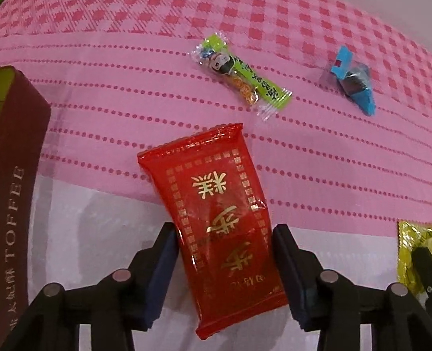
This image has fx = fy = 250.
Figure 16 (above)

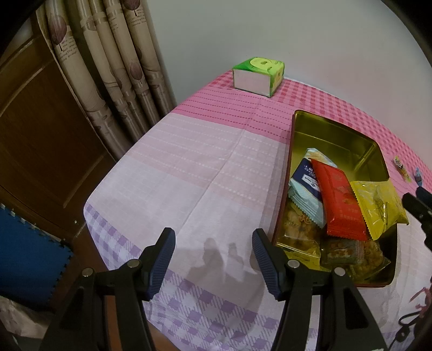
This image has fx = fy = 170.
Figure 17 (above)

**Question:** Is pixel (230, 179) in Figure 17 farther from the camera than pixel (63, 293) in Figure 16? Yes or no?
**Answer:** Yes.

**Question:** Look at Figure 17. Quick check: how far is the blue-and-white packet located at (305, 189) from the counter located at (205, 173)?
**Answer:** 13.5 cm.

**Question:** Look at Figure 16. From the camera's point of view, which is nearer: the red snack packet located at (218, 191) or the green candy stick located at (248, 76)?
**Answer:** The red snack packet.

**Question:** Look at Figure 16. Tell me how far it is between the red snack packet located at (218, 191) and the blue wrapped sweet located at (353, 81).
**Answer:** 14.4 cm.

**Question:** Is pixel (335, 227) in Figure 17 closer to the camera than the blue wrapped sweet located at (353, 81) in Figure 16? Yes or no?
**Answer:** Yes.

